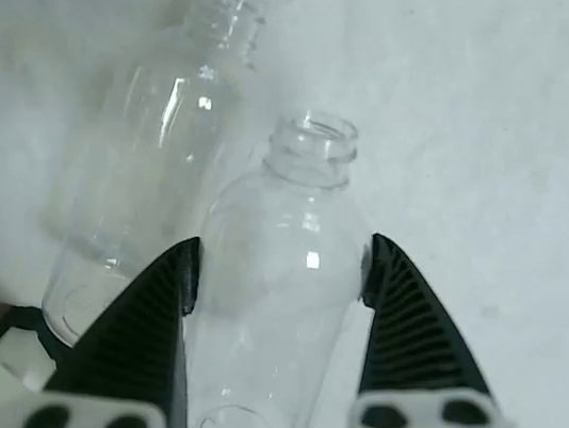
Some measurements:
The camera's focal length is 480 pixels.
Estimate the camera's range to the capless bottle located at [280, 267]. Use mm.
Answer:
165
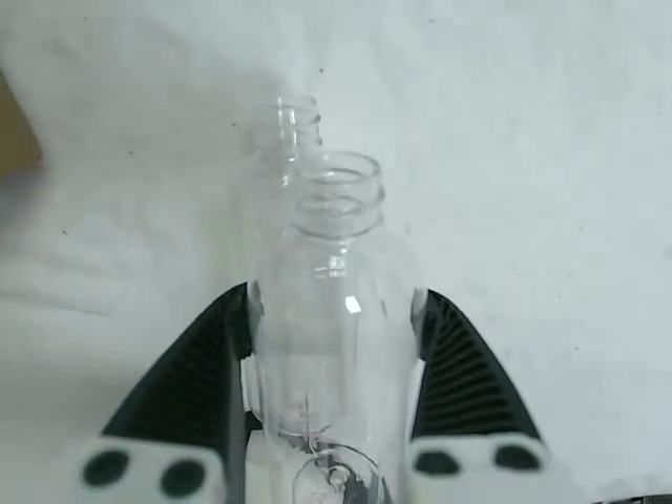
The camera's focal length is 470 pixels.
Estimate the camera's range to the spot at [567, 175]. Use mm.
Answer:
162
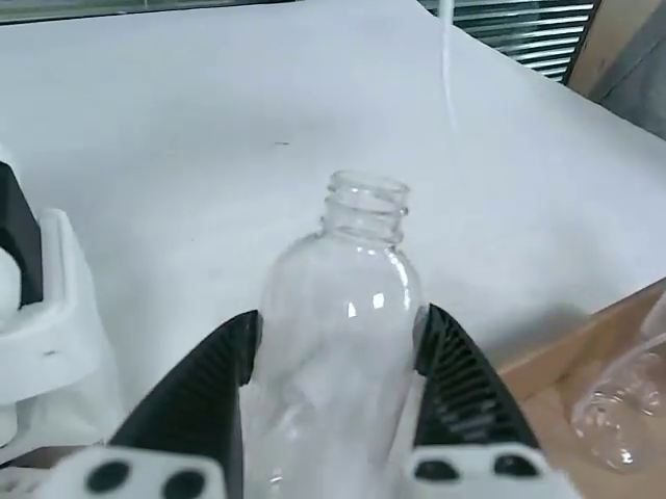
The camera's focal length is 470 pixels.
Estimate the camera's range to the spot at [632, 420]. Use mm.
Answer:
235
